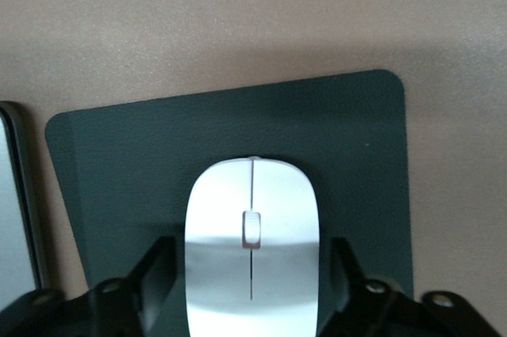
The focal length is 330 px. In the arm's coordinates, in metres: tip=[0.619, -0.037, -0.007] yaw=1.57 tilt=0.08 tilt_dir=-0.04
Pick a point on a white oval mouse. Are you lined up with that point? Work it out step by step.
White oval mouse: pixel (252, 226)
Spot straight below the gripper: (252, 261)
Offset right in the image ≈ 0.003 m
Offset up in the image ≈ 0.030 m
Image right, in the arm's axes = (cos(yaw), sin(yaw)) = (cos(1.57), sin(1.57)) = (0.001, 1.000)
Image up, in the arm's axes = (-sin(yaw), cos(yaw)) = (-1.000, 0.001)
Move = offset right * image right + offset up * image up = 0.003 * (0.001, 1.000) + 0.030 * (-1.000, 0.001) = (-0.030, 0.003) m
Target = tip + move = (0.619, -0.037) + (-0.030, 0.003) = (0.589, -0.034) m
Length of the move = sqrt((-0.030)^2 + 0.003^2) = 0.030 m
Lined up (within 0.02 m)? 0.030 >= 0.02, so no
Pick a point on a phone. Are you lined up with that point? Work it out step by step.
Phone: pixel (21, 262)
Spot straight below the gripper: (252, 261)
Offset right in the image ≈ -0.104 m
Offset up in the image ≈ 0.009 m
Image right, in the arm's axes = (cos(yaw), sin(yaw)) = (cos(1.57), sin(1.57)) = (0.001, 1.000)
Image up, in the arm's axes = (-sin(yaw), cos(yaw)) = (-1.000, 0.001)
Move = offset right * image right + offset up * image up = -0.104 * (0.001, 1.000) + 0.009 * (-1.000, 0.001) = (-0.009, -0.104) m
Target = tip + move = (0.619, -0.037) + (-0.009, -0.104) = (0.610, -0.141) m
Length of the move = sqrt((-0.009)^2 + (-0.104)^2) = 0.104 m
Lined up (within 0.02 m)? 0.104 >= 0.02, so no
